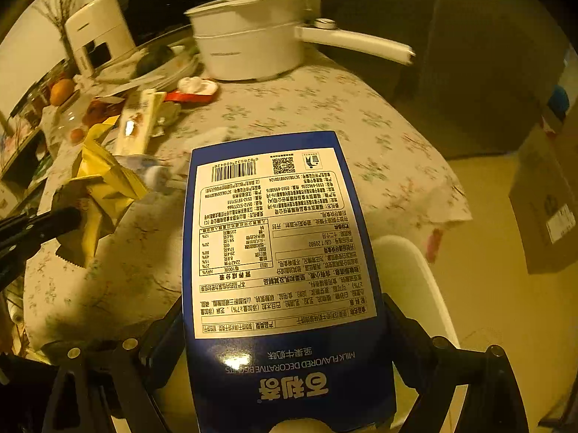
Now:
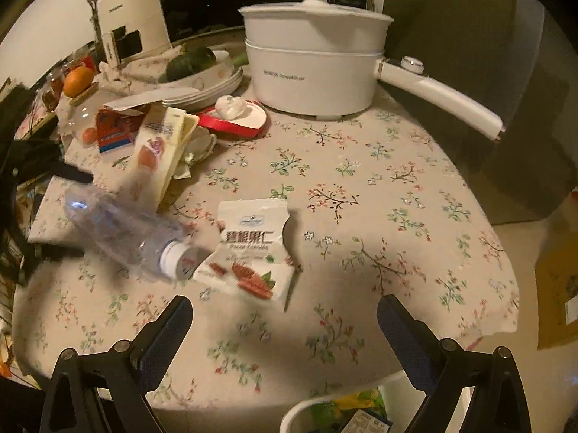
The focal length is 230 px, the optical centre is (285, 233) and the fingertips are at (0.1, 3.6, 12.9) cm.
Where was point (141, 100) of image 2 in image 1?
[121, 89]
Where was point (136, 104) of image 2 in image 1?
[119, 91]
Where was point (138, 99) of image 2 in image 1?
[119, 89]
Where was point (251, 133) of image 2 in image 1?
[206, 98]
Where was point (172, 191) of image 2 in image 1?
[151, 148]
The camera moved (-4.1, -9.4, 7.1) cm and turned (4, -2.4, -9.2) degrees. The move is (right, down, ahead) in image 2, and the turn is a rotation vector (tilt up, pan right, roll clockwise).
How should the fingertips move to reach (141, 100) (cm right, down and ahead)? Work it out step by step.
Same point in image 1: (121, 89)
Lens distortion: too large to triangulate
Depth by eye ≈ 18.9 cm
Right of the camera ≈ -16.3 cm
Down from the camera ≈ -15.1 cm
Offset = (right, down, depth) - fingertips = (-16.3, -15.1, 18.9) - (0.1, 3.6, 12.9) = (-16.4, -18.7, 6.0) cm
Would closing now pinch that exact spot? no
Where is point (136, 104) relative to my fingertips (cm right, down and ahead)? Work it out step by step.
Same point in image 1: (119, 91)
Lens distortion: too large to triangulate
Depth by eye ≈ 18.2 cm
Right of the camera ≈ -16.2 cm
Down from the camera ≈ -14.1 cm
Offset = (right, down, depth) - fingertips = (-16.2, -14.1, 18.2) - (0.1, 3.6, 12.9) = (-16.3, -17.7, 5.3) cm
Would closing now pinch that exact spot? no
